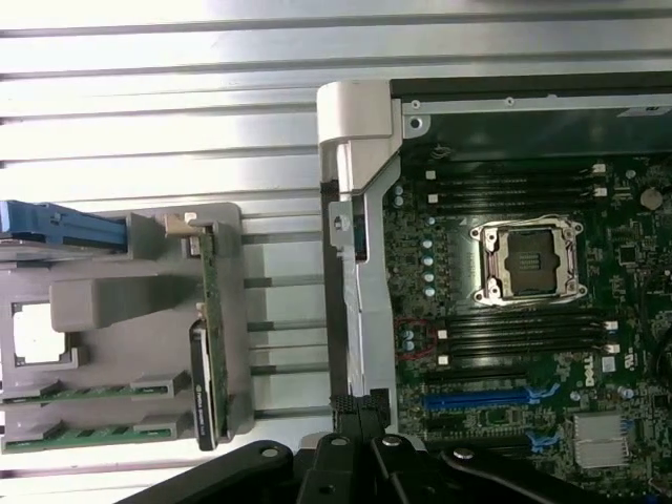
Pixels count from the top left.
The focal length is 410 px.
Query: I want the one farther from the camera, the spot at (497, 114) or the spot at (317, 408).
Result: I think the spot at (317, 408).
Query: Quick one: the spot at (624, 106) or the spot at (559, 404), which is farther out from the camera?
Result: The spot at (559, 404) is more distant.
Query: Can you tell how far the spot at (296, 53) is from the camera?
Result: I'd say 38.2 cm.
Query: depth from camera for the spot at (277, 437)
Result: It's 37.3 cm away.
